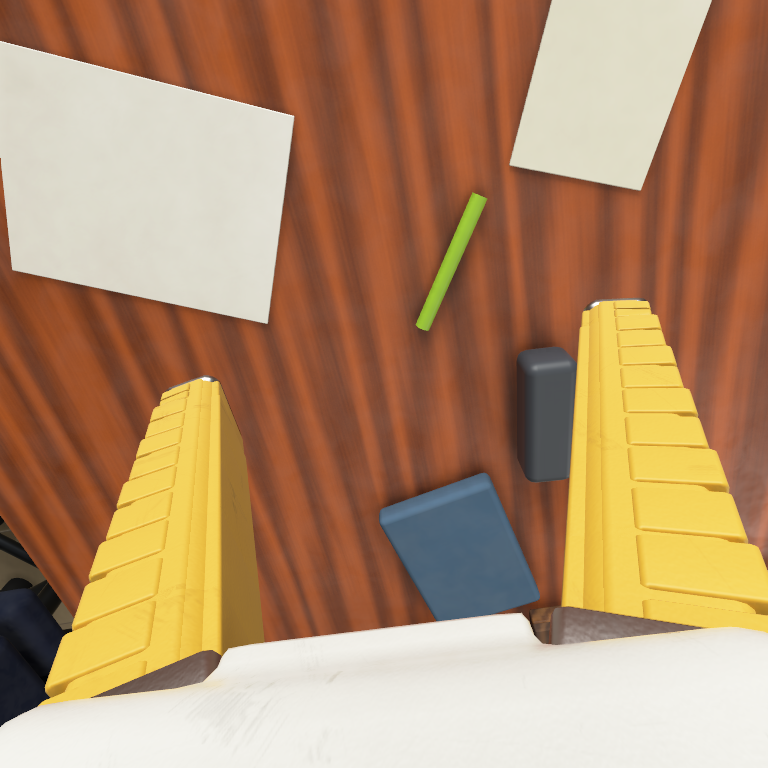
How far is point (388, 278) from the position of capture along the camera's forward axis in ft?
1.632

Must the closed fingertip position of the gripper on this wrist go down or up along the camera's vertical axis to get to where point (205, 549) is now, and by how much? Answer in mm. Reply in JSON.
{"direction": "down", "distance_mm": 33}

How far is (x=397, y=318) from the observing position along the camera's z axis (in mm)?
516

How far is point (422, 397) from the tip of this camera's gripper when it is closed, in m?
0.391

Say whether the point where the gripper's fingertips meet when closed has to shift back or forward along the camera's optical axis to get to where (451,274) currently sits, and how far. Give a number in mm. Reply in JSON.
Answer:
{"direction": "forward", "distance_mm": 313}

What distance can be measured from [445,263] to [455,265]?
0.40 inches

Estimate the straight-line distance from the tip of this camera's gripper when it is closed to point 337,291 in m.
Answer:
0.352

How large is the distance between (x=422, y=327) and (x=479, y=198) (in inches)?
5.34

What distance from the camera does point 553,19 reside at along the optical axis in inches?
15.80

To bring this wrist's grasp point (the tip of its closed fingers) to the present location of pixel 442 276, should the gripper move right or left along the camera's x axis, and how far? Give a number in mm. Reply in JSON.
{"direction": "right", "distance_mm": 53}

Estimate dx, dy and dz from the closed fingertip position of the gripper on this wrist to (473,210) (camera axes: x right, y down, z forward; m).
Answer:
(0.079, -0.161, 0.286)

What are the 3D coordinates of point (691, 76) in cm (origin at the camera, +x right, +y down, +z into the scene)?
(26.9, -26.9, 42.2)

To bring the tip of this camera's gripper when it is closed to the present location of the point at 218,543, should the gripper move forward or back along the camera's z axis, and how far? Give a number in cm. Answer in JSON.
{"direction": "back", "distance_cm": 8.0}

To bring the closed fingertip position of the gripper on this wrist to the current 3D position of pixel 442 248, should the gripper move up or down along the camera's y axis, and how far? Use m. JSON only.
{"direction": "up", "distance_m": 0.133}

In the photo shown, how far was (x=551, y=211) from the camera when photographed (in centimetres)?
47.0

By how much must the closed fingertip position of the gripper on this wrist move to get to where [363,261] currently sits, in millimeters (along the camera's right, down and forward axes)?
(-26, -122, 321)

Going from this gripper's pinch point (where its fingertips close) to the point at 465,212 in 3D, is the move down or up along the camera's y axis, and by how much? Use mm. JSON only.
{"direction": "up", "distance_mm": 161}

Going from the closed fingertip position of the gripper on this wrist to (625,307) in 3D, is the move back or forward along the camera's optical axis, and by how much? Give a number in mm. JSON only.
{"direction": "back", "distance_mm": 27}

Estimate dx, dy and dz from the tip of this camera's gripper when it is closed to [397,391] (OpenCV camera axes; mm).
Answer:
(10, 12, 385)

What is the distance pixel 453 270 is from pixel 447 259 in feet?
0.041
